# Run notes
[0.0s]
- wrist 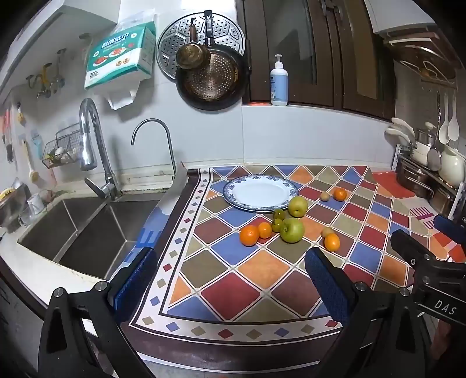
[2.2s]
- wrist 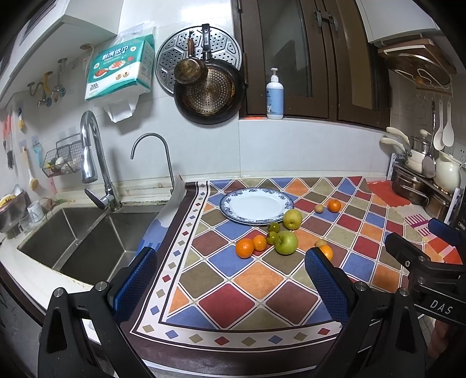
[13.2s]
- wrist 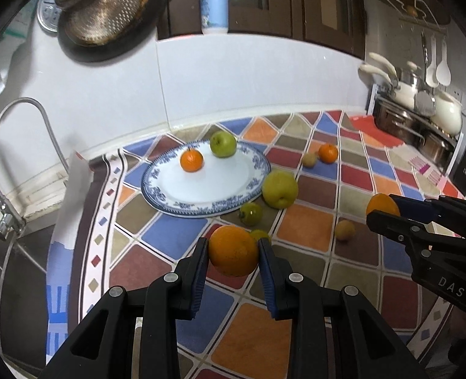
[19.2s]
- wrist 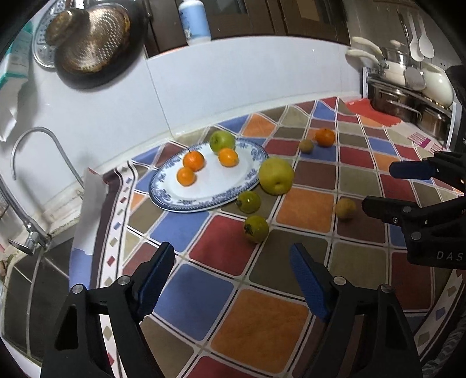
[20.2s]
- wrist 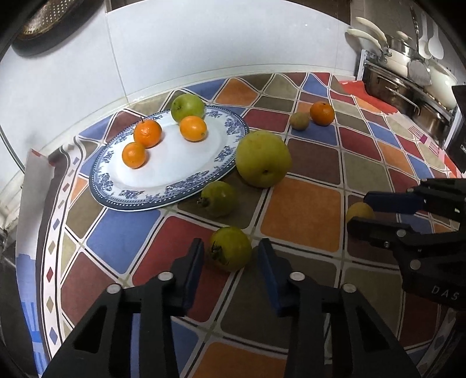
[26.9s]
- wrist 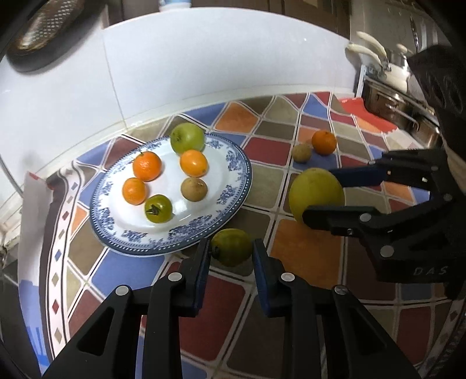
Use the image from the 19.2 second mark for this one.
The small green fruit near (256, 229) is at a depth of 17.9 centimeters.
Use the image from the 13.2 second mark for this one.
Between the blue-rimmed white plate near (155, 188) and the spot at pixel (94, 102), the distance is 24.3 centimeters.
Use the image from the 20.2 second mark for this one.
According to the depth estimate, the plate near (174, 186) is 16.1 centimeters from the camera.
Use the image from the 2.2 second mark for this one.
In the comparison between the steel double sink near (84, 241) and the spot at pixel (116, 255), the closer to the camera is the steel double sink near (84, 241).
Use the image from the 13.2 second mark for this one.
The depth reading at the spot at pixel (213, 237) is 11.3 centimeters.
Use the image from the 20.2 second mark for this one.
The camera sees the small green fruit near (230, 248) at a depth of 10.5 centimeters.
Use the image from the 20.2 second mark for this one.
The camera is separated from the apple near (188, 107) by 21.9 centimeters.
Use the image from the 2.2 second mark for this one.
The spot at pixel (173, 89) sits 49.4 centimeters from the camera.
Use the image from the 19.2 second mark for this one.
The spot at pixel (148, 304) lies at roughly 6.6 centimeters from the camera.
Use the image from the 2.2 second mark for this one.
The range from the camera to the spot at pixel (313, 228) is 41.8 centimeters.
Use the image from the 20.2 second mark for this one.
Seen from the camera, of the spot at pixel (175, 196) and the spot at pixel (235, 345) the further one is the spot at pixel (175, 196).
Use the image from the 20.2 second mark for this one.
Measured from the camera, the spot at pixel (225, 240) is 10.7 centimeters away.
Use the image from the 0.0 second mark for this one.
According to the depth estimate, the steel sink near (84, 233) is 42.8 centimeters from the camera.
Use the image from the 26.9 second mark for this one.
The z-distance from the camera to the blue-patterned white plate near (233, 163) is 22.3 centimeters.
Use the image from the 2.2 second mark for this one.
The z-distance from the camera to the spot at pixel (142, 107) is 52.3 centimeters.
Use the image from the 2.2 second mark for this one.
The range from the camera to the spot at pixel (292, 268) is 31.5 centimeters.
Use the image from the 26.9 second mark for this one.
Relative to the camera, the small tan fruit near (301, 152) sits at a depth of 22.3 centimeters.
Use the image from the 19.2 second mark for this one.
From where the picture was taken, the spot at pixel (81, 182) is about 27.8 centimeters away.
